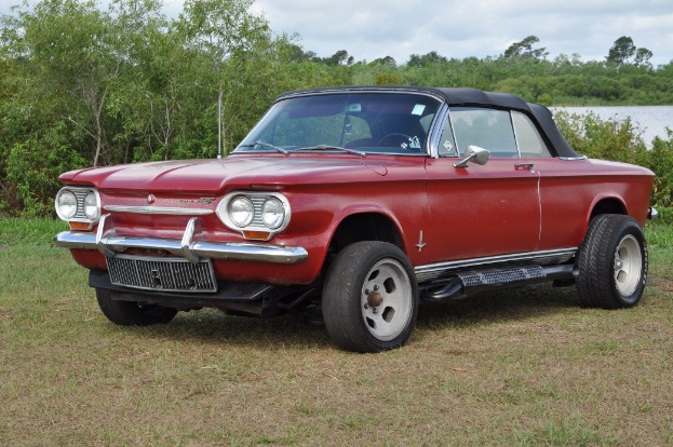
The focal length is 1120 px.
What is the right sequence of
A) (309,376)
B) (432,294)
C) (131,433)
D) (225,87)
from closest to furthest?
(131,433), (309,376), (432,294), (225,87)

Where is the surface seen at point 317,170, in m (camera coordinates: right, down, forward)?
(-0.11, -0.31, 6.42)

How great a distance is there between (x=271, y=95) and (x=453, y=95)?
33.0ft

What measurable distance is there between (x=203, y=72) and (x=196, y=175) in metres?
11.1

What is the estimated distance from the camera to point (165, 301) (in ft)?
22.4

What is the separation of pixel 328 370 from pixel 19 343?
6.84 ft

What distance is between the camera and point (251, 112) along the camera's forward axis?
1748 cm

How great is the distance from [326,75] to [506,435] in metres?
23.2

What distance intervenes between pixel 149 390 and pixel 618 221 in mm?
4359

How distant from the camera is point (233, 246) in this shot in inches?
247

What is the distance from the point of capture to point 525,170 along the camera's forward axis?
26.3 ft

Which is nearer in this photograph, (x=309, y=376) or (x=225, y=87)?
(x=309, y=376)

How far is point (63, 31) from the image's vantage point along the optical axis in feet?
53.8

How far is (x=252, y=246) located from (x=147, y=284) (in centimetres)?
87

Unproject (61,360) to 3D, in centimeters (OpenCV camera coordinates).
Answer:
(-159, 79, 647)

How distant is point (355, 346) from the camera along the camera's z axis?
6549 mm

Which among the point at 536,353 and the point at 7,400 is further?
the point at 536,353

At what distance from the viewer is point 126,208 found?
6723 mm

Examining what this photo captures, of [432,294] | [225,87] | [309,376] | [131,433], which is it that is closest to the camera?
[131,433]

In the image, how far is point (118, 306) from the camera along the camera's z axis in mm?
7476

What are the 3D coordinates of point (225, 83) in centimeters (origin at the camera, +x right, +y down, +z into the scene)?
(-171, -215, 1715)

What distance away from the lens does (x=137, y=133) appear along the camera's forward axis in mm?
17733

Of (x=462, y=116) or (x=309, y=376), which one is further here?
(x=462, y=116)
